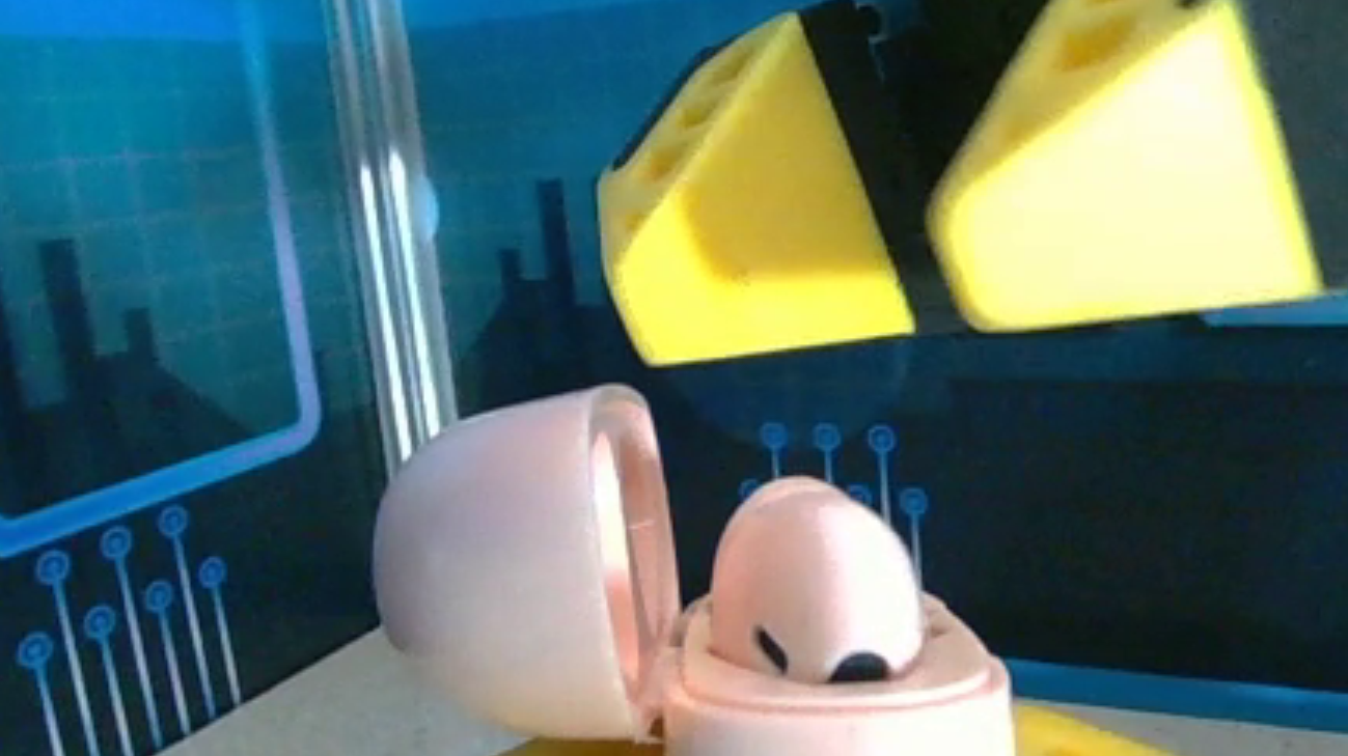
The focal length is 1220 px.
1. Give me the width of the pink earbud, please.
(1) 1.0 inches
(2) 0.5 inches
2
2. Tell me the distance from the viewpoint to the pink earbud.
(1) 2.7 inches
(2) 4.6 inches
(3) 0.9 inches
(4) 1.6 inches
1
